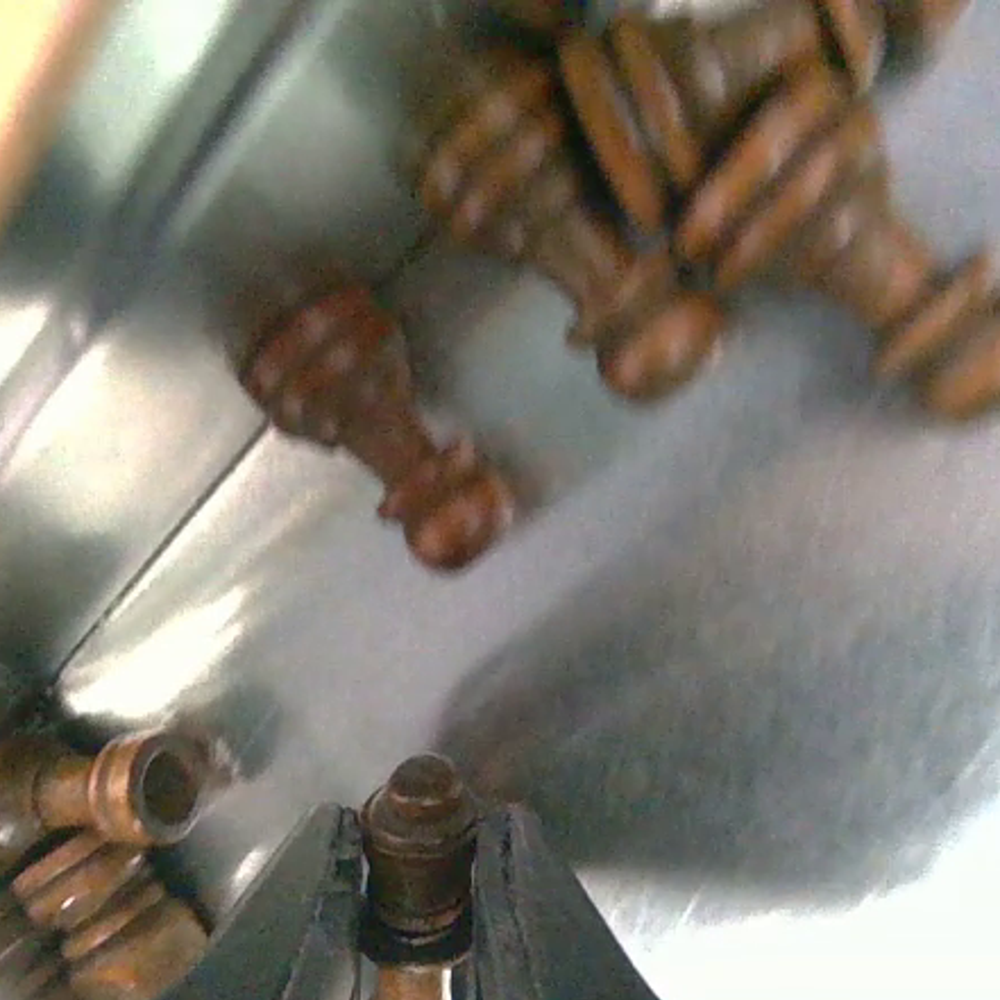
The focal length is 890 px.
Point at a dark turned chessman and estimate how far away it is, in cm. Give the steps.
Pixel: (497, 175)
Edges: (451, 86), (668, 391)
Size in the image = sqrt((668 - 451)^2 + (391 - 86)^2) = 374 px
Actual size: about 2.9 cm
Depth = focal length * actual size / size in the image = 890 * 2.9 / 374 = 6.9 cm
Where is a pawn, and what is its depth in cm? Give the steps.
Pixel: (327, 375)
Edges: (288, 316), (482, 550)
Size in the image = sqrt((482 - 288)^2 + (550 - 316)^2) = 304 px
Actual size: about 2.8 cm
Depth = focal length * actual size / size in the image = 890 * 2.8 / 304 = 8.2 cm
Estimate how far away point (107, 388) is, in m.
0.07
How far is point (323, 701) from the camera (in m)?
0.11
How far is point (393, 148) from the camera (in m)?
0.07
